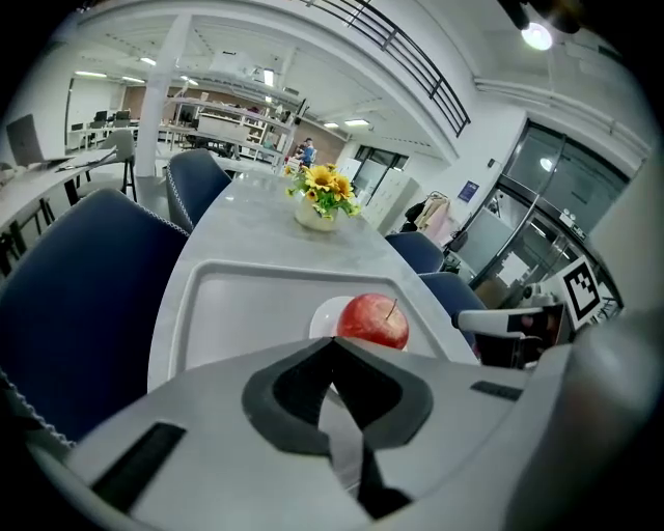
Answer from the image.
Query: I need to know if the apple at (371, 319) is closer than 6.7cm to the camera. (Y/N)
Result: N.
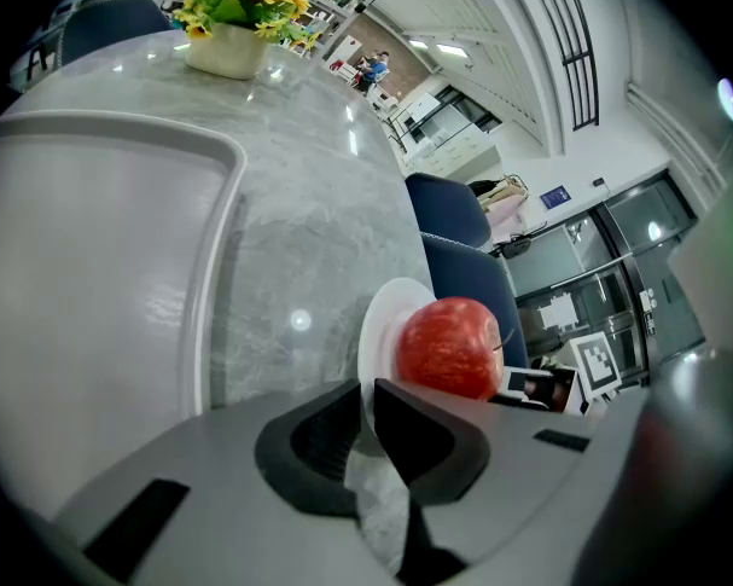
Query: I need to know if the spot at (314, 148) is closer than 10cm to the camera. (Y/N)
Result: N.
